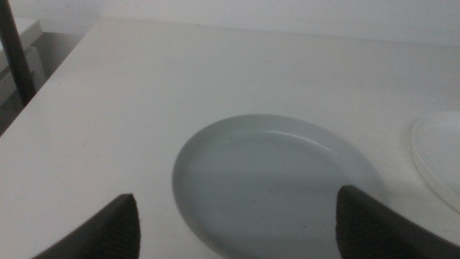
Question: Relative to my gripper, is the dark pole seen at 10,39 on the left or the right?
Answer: left

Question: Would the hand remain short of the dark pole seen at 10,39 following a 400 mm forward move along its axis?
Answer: no

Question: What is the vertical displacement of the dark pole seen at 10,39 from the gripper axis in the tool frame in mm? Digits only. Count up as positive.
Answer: 30

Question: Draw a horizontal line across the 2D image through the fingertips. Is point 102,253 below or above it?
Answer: below

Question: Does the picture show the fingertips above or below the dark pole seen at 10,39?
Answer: below

